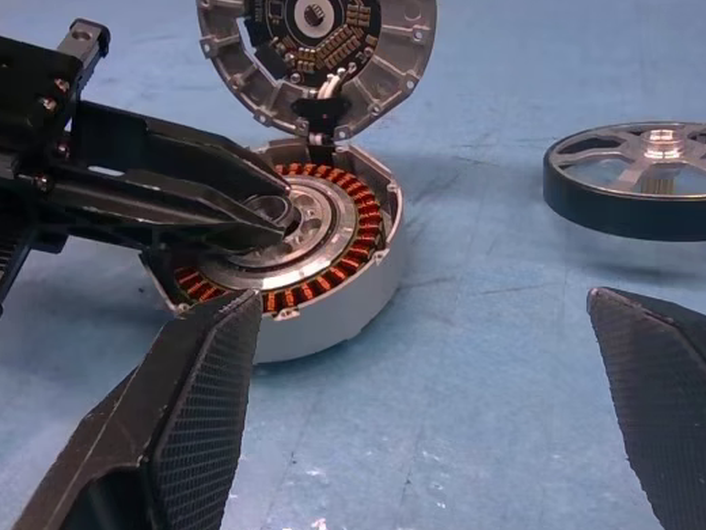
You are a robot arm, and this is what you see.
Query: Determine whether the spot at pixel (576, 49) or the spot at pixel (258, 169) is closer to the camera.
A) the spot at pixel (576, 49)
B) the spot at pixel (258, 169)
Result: B
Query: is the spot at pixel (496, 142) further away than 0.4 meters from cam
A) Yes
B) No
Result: B
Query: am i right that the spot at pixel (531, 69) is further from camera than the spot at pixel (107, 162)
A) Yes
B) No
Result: A
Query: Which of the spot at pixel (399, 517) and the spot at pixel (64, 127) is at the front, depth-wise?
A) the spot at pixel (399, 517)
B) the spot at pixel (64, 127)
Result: A
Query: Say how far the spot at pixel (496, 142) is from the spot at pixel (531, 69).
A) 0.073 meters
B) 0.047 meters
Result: A
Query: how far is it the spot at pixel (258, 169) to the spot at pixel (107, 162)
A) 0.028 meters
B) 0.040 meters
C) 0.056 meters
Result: C
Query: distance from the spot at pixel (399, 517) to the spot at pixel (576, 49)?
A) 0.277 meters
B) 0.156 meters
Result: A
